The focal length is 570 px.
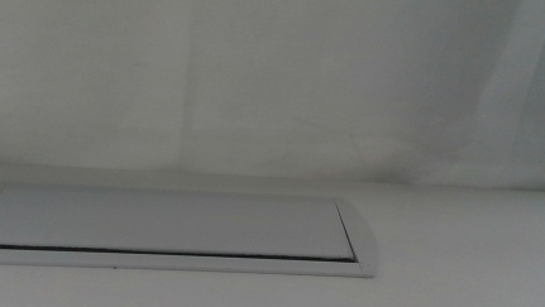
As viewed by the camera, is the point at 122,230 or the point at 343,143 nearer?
the point at 122,230

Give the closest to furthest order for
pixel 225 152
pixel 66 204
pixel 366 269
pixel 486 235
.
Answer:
pixel 366 269, pixel 66 204, pixel 486 235, pixel 225 152

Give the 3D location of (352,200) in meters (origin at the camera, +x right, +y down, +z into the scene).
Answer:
(0.076, 0.045, 0.554)

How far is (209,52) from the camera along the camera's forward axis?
50.7 cm

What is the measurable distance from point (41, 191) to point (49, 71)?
108 millimetres

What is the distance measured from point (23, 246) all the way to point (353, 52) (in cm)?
32.2

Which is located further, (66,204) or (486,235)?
(486,235)

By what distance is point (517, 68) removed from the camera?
547 mm

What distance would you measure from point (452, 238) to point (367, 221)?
2.91 inches

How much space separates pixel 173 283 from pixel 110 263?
0.168 feet

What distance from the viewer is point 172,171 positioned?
566 millimetres

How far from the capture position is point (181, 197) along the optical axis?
0.516m

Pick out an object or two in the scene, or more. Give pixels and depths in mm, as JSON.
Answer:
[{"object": "recessed hatch", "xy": [157, 231], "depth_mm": 460}]

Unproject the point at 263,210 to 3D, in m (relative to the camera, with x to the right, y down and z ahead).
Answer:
(-0.008, 0.051, 0.510)

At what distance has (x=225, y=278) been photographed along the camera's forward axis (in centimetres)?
41.6

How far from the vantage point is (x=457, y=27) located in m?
0.520

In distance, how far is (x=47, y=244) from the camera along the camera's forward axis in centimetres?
42.5

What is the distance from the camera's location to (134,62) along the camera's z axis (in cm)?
50.6
